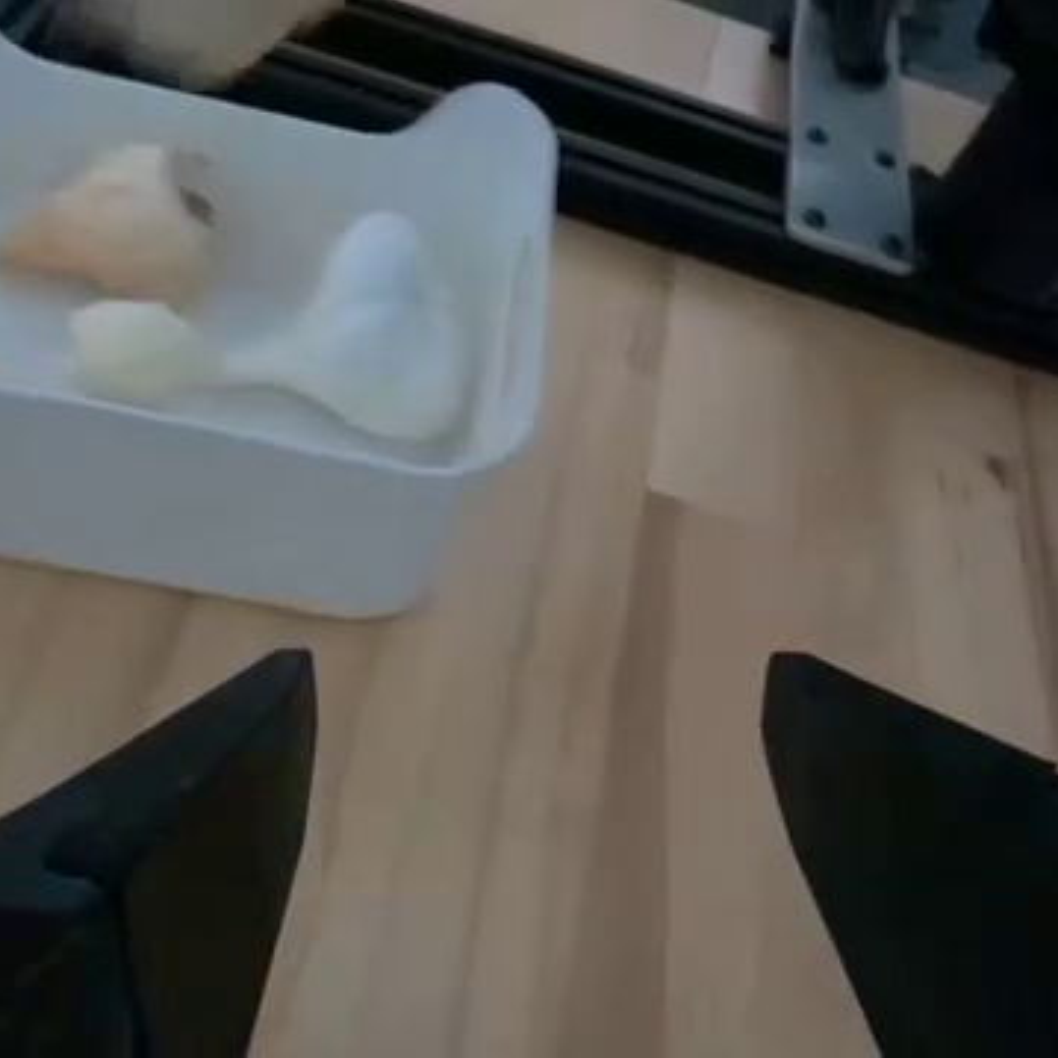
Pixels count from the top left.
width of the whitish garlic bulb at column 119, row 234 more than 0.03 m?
Yep.
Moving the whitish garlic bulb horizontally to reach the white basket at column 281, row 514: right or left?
right
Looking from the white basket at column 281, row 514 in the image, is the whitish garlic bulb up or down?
up
